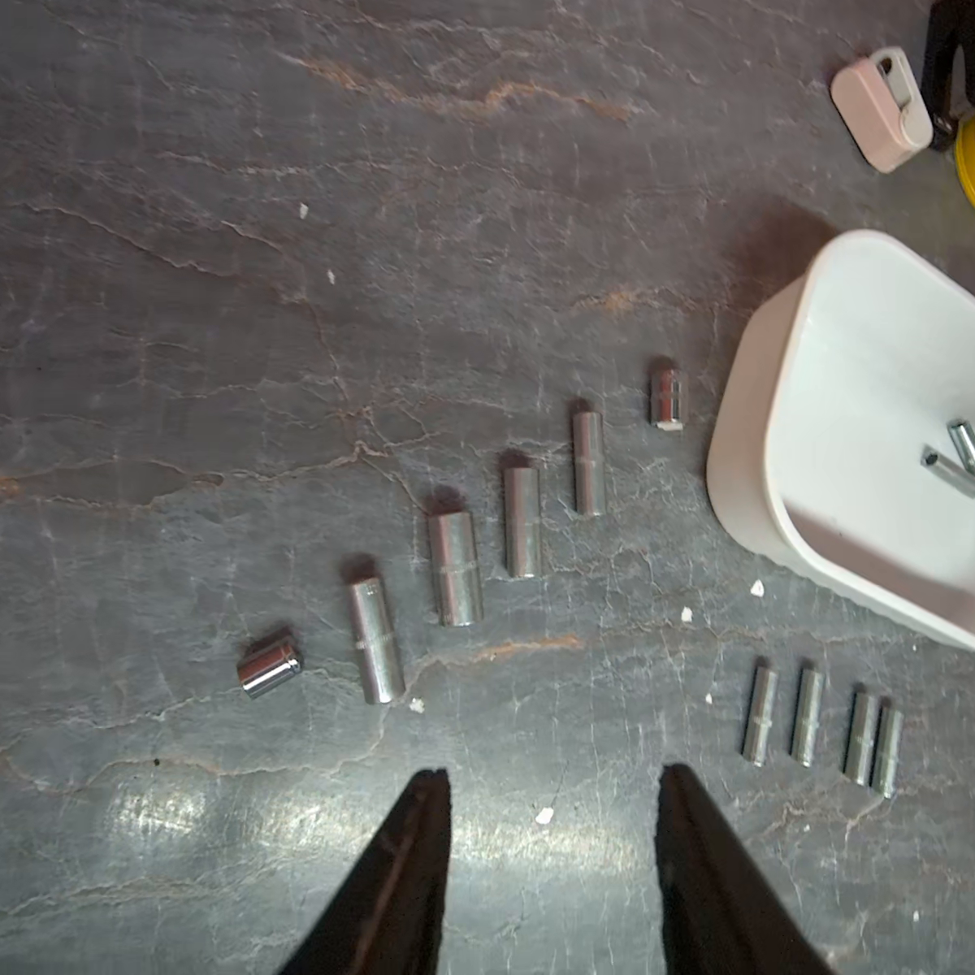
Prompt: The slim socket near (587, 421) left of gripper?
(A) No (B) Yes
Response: (A) No

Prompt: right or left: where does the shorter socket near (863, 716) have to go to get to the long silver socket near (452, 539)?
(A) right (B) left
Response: (B) left

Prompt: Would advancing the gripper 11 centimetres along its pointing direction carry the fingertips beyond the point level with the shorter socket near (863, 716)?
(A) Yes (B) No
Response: (B) No

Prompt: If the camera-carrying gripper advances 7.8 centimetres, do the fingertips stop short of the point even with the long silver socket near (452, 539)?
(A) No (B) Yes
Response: (B) Yes

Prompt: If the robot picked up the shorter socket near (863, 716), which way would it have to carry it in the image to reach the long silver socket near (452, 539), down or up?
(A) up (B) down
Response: (A) up

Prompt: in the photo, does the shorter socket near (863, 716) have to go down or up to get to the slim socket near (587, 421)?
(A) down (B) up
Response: (B) up

